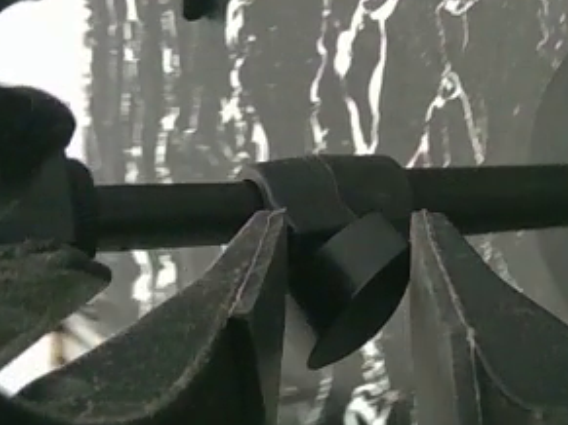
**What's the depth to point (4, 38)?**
roughly 689 mm

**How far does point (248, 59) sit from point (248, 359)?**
roughly 376 mm

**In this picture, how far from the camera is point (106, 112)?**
roughly 648 mm

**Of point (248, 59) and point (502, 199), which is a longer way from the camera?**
point (248, 59)

